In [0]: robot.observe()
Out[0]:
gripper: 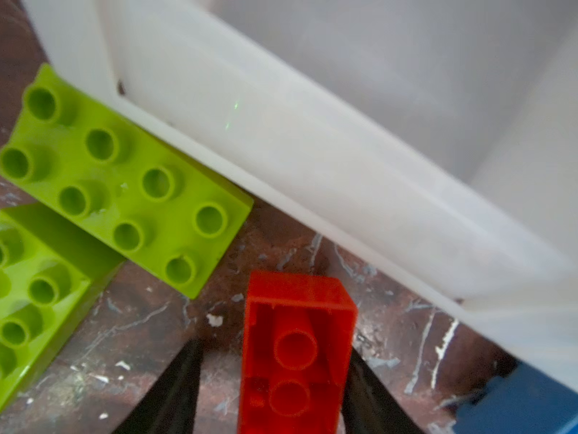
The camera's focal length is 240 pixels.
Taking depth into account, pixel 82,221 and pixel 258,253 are 55 mm apart.
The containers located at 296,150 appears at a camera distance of 45 mm.
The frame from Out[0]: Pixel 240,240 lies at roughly 88 mm from the camera.
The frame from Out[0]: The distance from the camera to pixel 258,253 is 90 mm.
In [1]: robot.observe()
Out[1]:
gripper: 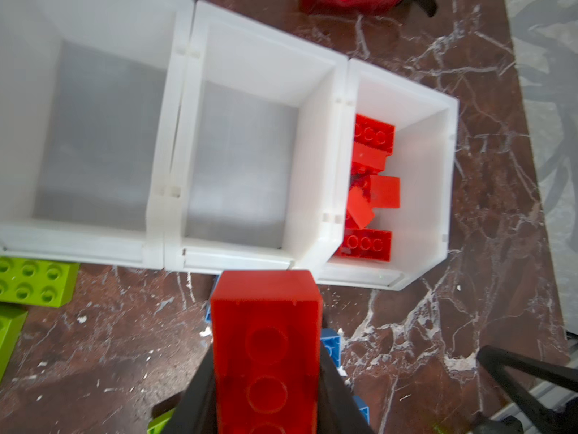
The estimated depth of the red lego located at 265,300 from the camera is 66 mm.
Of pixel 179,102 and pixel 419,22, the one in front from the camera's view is pixel 179,102.
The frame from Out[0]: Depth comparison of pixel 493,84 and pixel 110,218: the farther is pixel 493,84.
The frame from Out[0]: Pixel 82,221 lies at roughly 63 mm from the camera.
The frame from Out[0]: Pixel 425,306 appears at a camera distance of 100 mm.
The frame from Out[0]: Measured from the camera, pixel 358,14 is 77 mm away.
